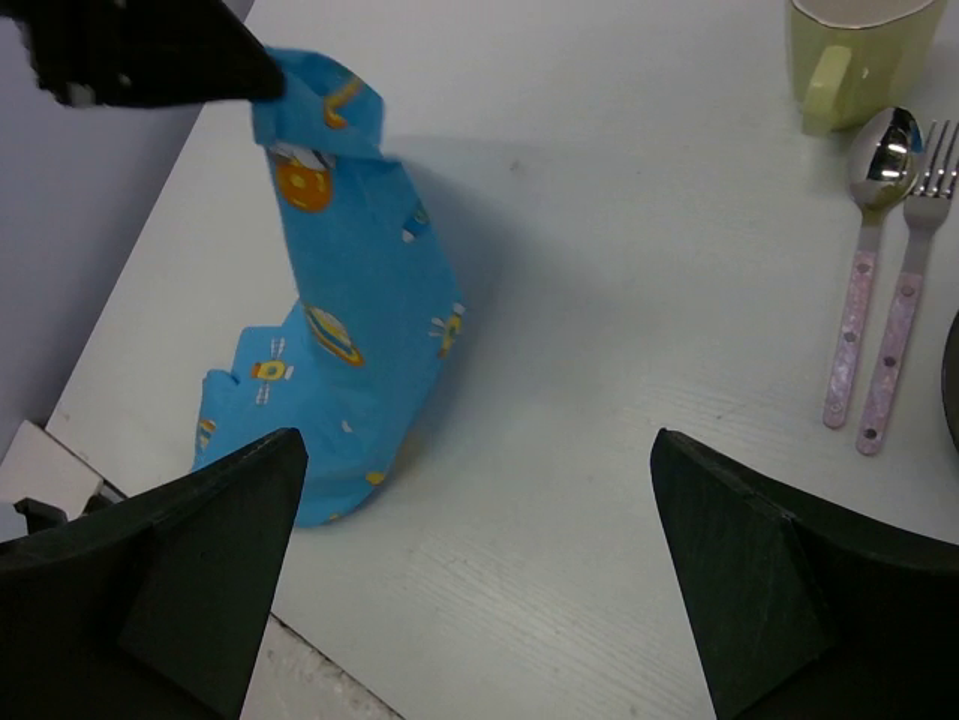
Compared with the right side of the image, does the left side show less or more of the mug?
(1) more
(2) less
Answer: 2
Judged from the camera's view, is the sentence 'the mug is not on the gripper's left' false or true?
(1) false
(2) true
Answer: 2
